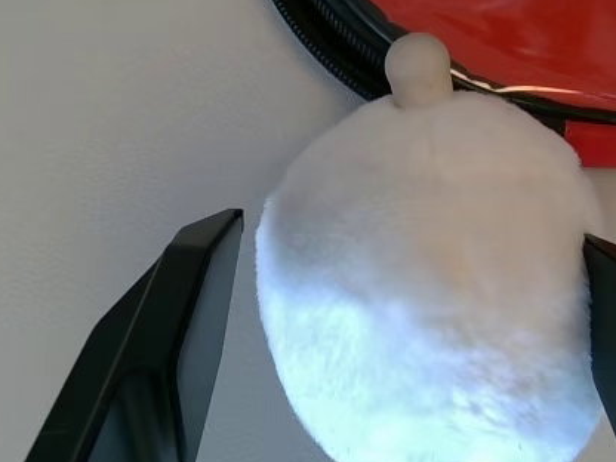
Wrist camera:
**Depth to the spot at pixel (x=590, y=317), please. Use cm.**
11.1 centimeters or so.

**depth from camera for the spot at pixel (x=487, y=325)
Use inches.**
Somewhere near 4.3 inches.

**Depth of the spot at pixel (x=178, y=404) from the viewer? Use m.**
The spot at pixel (x=178, y=404) sits about 0.085 meters away.

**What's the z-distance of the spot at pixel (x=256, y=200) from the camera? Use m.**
0.178 meters.

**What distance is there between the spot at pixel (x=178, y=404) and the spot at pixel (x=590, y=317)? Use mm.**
approx 79 millimeters

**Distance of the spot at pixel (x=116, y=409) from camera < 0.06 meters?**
no

